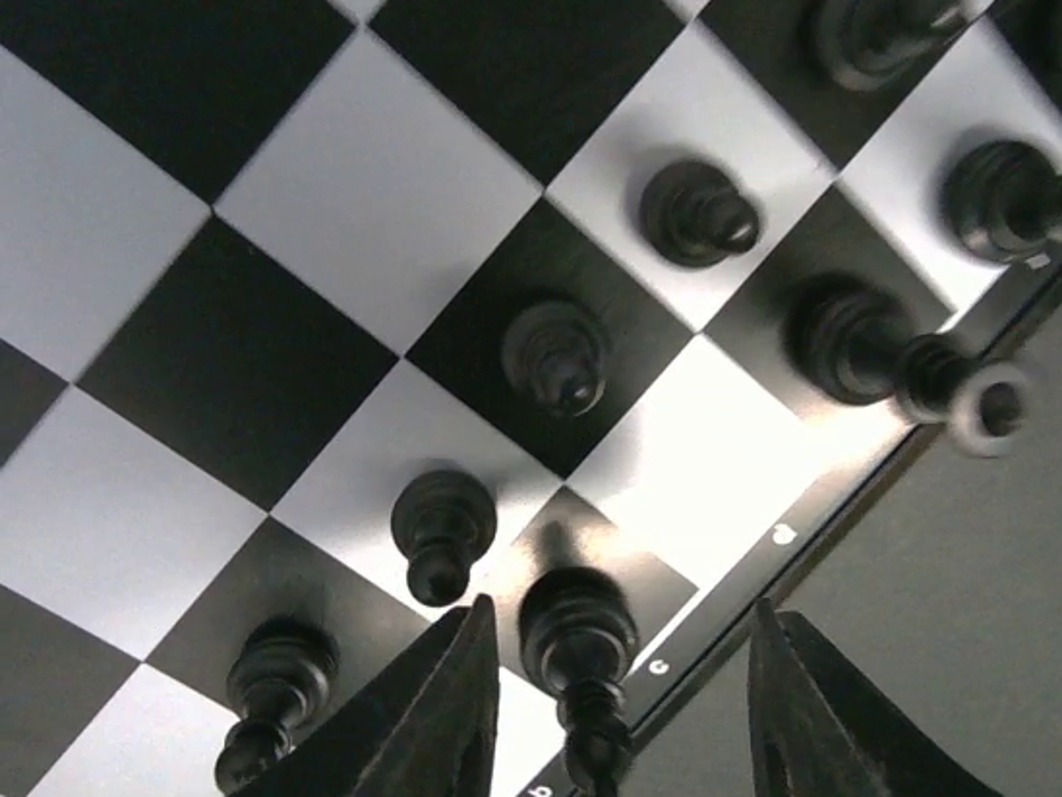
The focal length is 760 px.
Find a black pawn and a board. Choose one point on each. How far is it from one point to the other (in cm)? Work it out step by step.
Black pawn: pixel (445, 517), depth ≈ 10.9 cm
Board: pixel (302, 144), depth ≈ 10.0 cm
Gap in the image plane ≈ 5.4 cm
Depth gap = 10.9 − 10.0 = 0.9 cm
Total distance = √(gap in the image plane² + depth gap²) = √(5.4² + 0.9²) = 5.5 cm
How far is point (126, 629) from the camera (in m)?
0.114
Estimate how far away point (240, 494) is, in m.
0.111
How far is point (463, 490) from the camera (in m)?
0.111
